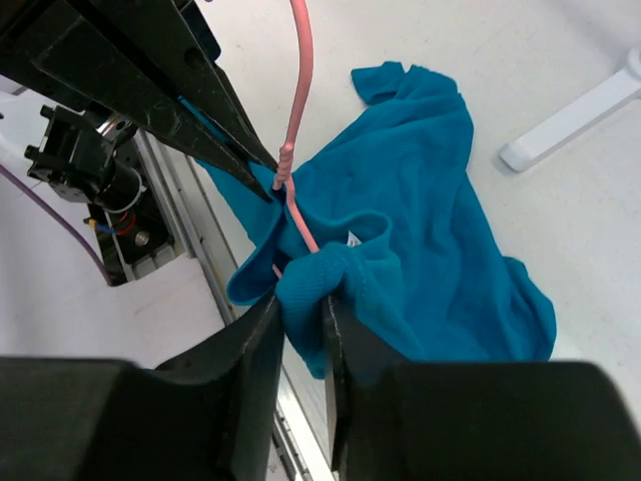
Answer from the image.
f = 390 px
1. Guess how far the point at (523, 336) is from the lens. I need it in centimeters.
36.0
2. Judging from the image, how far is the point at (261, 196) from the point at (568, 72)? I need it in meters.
0.432
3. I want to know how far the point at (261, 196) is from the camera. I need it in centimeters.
21.0
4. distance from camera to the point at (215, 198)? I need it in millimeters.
505
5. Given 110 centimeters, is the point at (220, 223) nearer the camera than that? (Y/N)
Y.
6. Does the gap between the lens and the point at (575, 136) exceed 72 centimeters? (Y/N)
N.
